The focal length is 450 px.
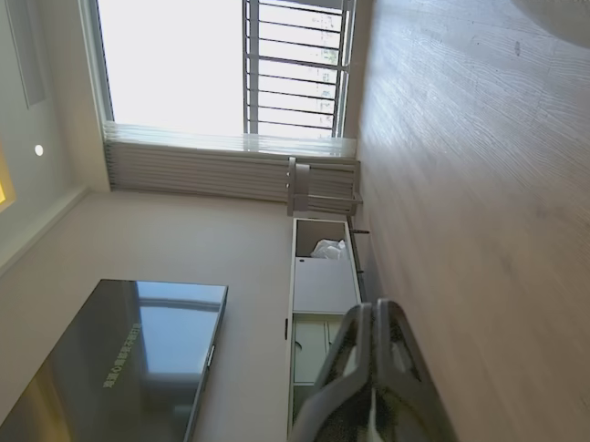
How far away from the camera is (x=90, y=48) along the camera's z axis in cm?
372.5

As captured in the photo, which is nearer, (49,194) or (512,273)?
(512,273)

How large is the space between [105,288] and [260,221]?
4.020 ft

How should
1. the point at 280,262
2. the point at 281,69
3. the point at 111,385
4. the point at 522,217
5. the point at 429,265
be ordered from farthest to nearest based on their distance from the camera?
the point at 281,69, the point at 280,262, the point at 111,385, the point at 429,265, the point at 522,217

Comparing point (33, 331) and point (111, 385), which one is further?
point (33, 331)

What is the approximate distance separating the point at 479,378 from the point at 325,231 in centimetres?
173.3

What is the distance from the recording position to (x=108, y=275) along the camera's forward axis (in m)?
2.975

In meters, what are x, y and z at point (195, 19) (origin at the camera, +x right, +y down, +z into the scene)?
(-0.738, -1.522, 3.671)

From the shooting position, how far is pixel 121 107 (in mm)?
4014

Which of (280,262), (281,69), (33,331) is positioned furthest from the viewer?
(281,69)

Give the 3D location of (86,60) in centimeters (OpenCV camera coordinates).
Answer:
(-151.9, -117.7, 367.1)

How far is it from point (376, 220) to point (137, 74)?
238.3 centimetres

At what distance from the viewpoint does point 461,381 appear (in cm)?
125.4

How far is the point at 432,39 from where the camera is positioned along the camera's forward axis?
1694 millimetres

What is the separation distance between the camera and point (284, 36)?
366.1 centimetres

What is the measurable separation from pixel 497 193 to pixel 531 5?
81.4cm

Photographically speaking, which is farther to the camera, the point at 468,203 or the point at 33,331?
the point at 33,331

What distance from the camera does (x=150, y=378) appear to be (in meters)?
2.130

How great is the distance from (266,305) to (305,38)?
2.166m

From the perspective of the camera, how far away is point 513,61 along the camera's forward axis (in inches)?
39.49

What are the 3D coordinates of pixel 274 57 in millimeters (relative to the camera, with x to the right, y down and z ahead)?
(-149, -1285, 3731)

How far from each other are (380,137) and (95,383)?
1.929 m

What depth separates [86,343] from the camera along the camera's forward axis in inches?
92.21
